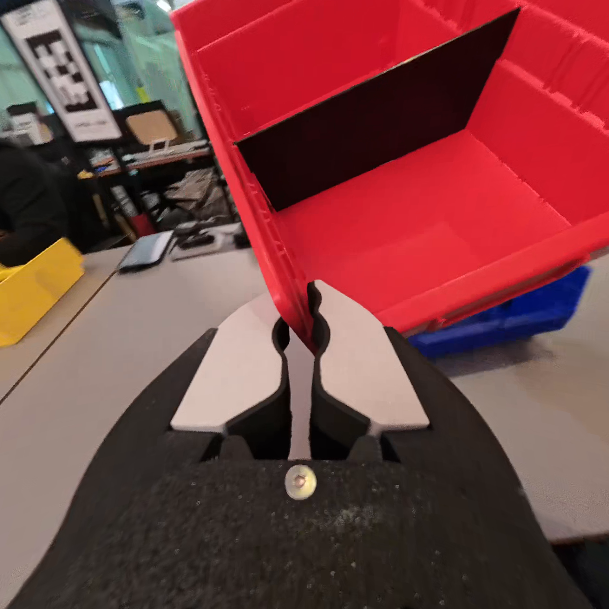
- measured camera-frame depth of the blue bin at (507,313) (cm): 29.6
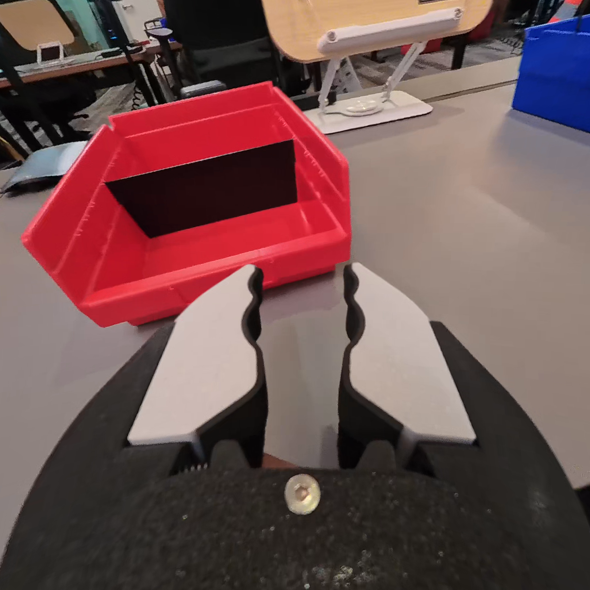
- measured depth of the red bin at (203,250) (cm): 32.1
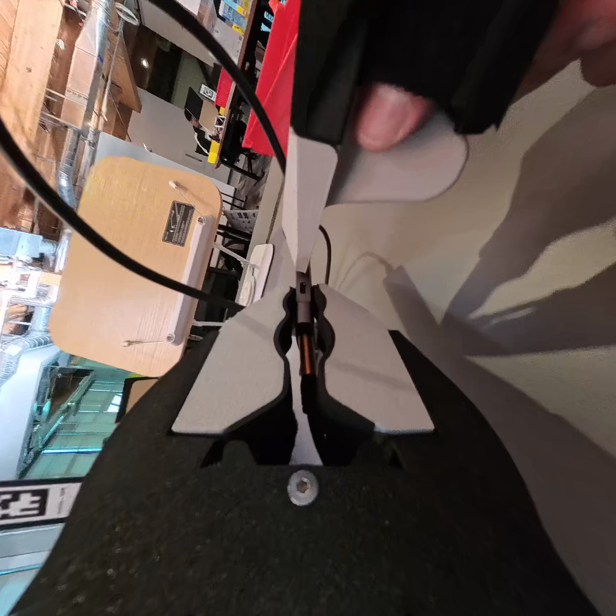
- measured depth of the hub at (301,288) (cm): 12.7
